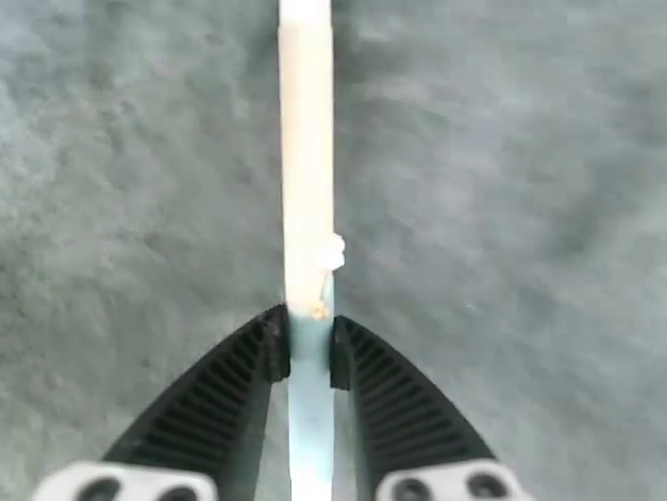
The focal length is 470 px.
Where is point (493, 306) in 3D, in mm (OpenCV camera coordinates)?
(46, 17, 144)

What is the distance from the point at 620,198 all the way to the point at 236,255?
4.43 inches

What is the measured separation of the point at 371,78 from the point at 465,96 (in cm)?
2.6

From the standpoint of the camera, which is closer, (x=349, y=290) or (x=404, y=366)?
(x=404, y=366)

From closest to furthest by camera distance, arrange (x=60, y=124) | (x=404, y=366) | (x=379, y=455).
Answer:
(x=379, y=455)
(x=404, y=366)
(x=60, y=124)

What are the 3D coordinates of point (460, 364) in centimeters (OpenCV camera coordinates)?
(3.7, 3.6, 14.9)

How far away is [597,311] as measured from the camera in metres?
0.145

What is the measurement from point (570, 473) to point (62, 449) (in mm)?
168

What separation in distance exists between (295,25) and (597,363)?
0.133 m

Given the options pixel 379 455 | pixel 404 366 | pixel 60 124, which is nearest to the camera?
pixel 379 455

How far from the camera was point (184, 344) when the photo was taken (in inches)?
5.66

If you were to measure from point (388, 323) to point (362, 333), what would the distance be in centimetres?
2.8

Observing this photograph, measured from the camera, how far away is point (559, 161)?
133mm

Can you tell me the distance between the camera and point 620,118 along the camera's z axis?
0.131m

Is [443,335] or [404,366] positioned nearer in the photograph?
[404,366]

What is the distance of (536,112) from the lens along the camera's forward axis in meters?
0.129

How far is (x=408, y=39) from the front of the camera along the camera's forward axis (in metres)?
0.123

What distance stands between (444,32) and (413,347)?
0.090 meters

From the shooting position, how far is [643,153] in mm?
133

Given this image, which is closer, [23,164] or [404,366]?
[404,366]

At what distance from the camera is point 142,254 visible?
136 mm

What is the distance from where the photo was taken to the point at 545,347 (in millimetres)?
148

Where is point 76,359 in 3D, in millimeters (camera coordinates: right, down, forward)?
(-81, 33, 144)
